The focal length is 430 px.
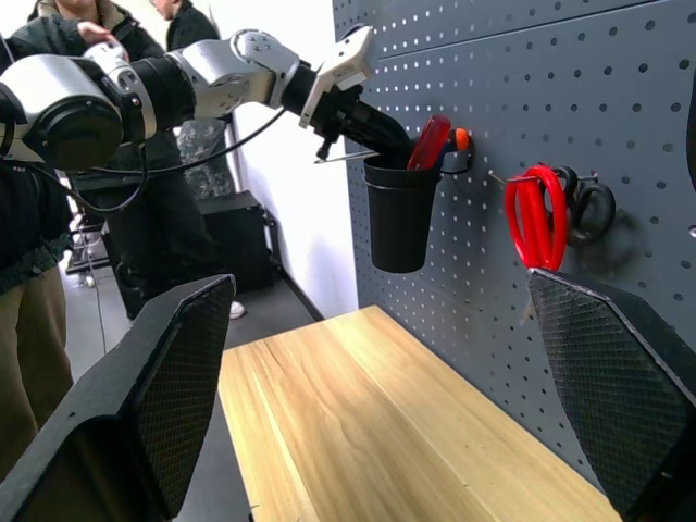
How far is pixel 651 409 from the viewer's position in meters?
0.064

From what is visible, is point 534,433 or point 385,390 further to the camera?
point 385,390

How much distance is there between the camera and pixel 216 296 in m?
0.088

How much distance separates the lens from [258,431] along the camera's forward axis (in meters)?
0.500

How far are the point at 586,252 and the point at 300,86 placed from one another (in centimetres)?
29.4

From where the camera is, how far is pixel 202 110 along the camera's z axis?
1.263 ft

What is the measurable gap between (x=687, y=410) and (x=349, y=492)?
1.345 ft

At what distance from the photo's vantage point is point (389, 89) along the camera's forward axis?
542 millimetres

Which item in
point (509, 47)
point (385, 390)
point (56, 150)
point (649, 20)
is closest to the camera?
point (649, 20)

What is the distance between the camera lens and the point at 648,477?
6.5 centimetres

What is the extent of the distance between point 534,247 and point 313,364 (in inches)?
14.81

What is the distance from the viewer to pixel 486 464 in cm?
42.3

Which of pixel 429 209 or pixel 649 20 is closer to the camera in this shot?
pixel 649 20

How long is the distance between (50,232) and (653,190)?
3.372 feet

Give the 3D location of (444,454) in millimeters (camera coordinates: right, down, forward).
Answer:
(106, 204, 441)

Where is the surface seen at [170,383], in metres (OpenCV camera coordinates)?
(-0.027, 0.020, 0.067)

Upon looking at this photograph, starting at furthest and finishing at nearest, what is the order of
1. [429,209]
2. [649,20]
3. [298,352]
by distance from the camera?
1. [298,352]
2. [429,209]
3. [649,20]

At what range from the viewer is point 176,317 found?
73 mm

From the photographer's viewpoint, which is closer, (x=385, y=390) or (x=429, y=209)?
(x=429, y=209)

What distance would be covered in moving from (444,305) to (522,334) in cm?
13.8

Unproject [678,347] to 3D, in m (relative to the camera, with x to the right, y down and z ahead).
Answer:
(0.051, 0.014, 0.065)

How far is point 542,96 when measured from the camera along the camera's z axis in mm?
342
